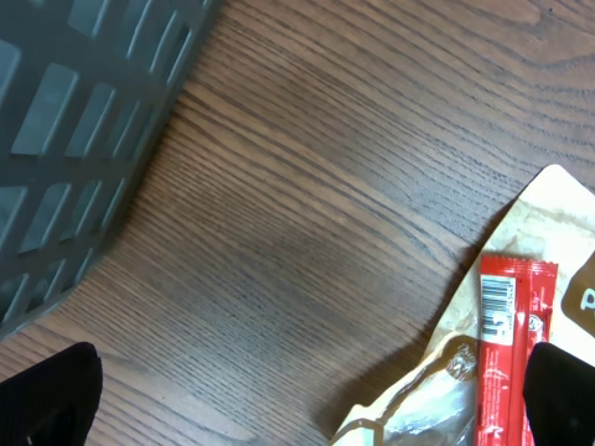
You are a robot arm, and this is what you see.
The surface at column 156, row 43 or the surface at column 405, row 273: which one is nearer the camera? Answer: the surface at column 156, row 43
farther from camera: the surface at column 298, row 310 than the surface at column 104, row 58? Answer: yep
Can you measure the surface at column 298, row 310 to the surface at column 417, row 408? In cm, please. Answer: 8.1 cm
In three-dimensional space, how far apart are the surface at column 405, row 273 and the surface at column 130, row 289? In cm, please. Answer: 16.1 cm
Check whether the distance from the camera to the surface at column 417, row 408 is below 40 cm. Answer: yep
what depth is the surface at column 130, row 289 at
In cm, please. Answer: 24.1 cm
